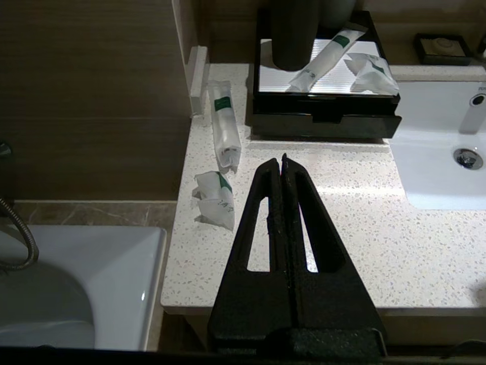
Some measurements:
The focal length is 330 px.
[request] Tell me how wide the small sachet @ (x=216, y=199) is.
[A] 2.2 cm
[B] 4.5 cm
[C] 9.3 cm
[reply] [B] 4.5 cm
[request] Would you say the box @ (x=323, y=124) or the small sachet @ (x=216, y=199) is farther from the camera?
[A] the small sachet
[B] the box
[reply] [B] the box
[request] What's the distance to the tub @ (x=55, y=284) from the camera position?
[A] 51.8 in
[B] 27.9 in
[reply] [B] 27.9 in
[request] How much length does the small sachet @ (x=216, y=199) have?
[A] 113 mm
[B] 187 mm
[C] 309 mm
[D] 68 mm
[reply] [D] 68 mm
